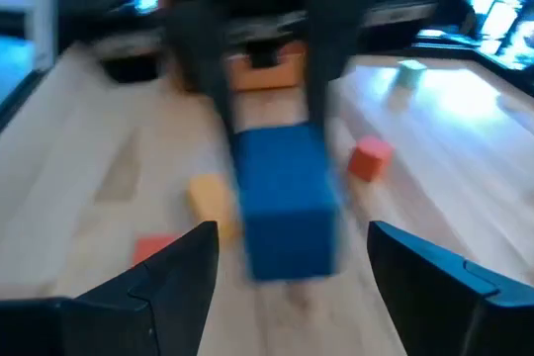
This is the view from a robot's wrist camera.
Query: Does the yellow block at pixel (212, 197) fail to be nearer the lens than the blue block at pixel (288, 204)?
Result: Yes.
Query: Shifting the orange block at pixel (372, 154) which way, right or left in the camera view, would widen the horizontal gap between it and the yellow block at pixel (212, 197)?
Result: Right.
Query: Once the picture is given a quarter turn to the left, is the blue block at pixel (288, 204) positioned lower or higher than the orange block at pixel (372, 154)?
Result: Lower.
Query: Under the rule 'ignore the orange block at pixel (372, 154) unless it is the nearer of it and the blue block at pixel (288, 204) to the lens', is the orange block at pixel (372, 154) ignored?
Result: Yes.
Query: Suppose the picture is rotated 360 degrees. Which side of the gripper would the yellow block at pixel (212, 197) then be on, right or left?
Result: Left.
